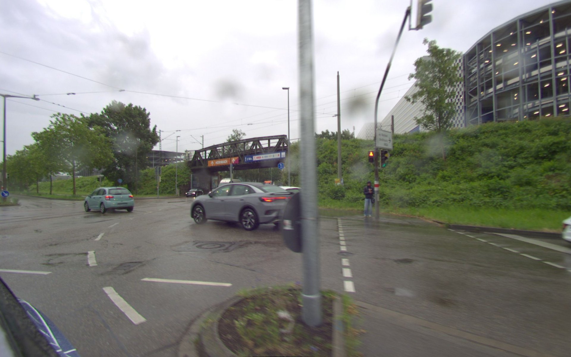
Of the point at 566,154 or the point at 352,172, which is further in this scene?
the point at 352,172

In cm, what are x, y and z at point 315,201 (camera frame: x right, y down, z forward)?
(32, 22, 283)

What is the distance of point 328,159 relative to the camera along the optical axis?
30440 millimetres

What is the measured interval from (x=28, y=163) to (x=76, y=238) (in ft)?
256

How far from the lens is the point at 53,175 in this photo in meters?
56.9

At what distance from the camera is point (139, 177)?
60.4 metres

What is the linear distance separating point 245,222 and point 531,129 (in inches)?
903

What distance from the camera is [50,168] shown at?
57172mm

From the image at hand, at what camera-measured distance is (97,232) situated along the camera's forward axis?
374 inches

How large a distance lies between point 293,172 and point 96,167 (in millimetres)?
37051

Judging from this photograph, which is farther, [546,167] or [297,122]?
[546,167]

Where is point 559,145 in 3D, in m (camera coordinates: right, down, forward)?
(16.83, -1.91, 17.91)

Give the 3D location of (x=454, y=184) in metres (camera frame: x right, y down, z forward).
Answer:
(11.02, 0.41, 18.87)

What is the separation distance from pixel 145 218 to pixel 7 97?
25833 millimetres

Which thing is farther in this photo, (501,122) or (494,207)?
(501,122)

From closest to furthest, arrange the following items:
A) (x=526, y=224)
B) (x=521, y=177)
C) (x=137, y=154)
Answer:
(x=526, y=224) < (x=521, y=177) < (x=137, y=154)

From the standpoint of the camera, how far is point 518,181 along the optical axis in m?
16.1

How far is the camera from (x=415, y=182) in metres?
20.4

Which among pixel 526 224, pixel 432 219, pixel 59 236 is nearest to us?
pixel 59 236

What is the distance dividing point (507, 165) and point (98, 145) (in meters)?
51.3

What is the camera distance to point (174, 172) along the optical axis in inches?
2188

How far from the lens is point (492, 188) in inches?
615

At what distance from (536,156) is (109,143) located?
59064 millimetres
